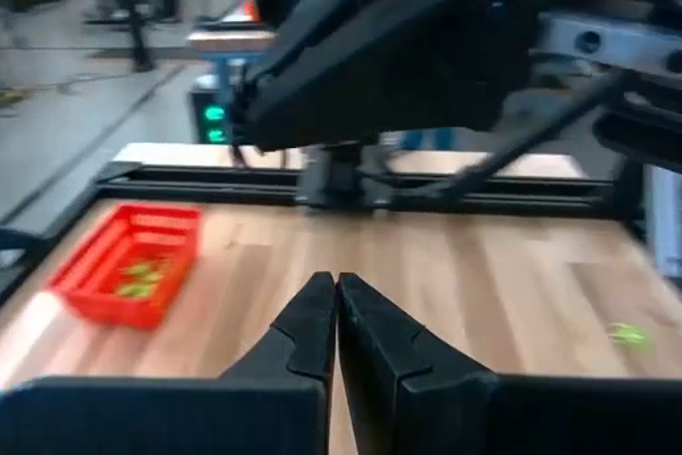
Check whether the red basket at [147, 232] measures more than 9 cm from side to side. True or false?
True

Let me know the depth of the red basket at [147, 232].
From where the picture was taken, the red basket at [147, 232] is about 53.9 cm away.

